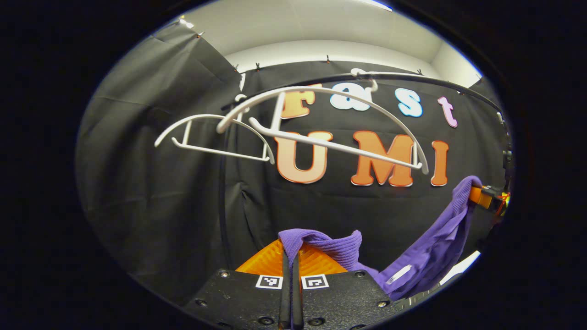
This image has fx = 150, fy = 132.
Depth difference? the surface at [233, 182] vs. the black upright pole at [222, 193]. Use mm.

452 mm

Distance between the surface at [339, 80] and the black upright pole at [222, 193] please
Use mm.

404 mm

How far away does the surface at [339, 80] sit from the point where this was shot? Use mm.

230 mm

Can you tell how far the surface at [275, 73] is from the camera? Use mm.

856 mm

Not the pixel distance, the real one: how far is the surface at [211, 207] from the surface at [305, 197]? Use mm.

499 mm

how far away is the surface at [233, 182] from the surface at [340, 156]
Use mm.

617 mm

